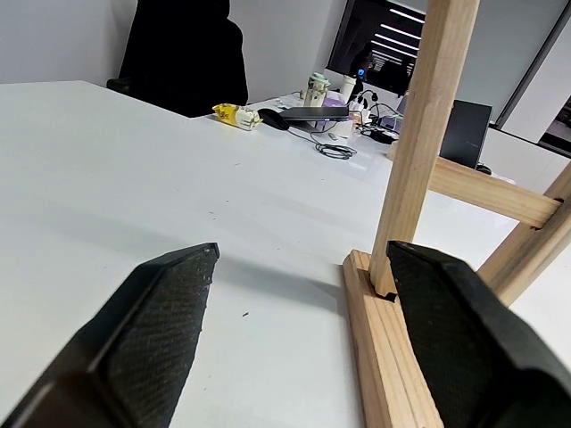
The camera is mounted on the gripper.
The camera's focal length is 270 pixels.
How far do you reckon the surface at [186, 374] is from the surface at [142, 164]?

Approximately 32.9 centimeters

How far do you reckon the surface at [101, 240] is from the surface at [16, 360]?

Approximately 10.2 centimeters

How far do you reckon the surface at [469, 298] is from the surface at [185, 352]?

Approximately 7.3 centimeters

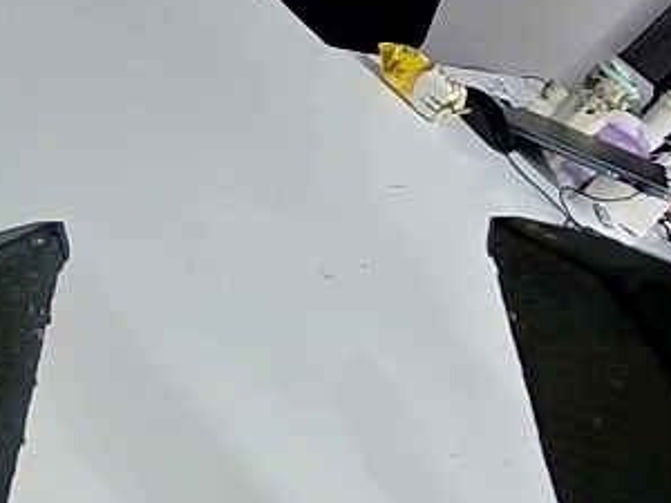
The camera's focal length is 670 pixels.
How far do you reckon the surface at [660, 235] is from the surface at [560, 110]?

Approximately 24.8 centimeters

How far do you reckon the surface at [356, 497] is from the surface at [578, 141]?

Approximately 78.8 centimeters

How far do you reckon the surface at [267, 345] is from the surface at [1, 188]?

Approximately 10.2 centimeters

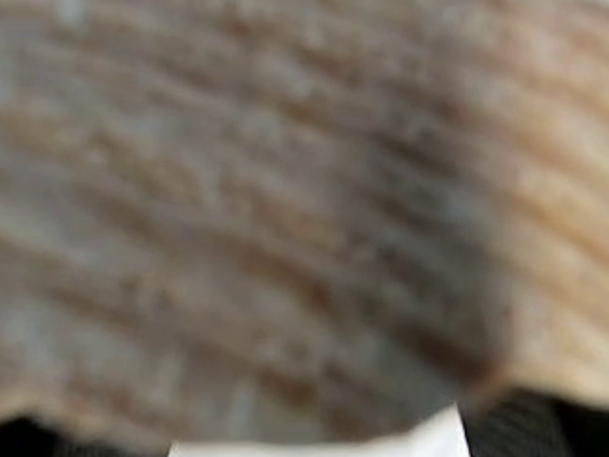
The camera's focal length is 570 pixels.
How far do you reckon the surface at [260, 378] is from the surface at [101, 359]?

Approximately 1.9 centimeters

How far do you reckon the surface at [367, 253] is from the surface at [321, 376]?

Approximately 1.8 centimeters

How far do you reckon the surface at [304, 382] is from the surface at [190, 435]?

Approximately 1.5 centimeters

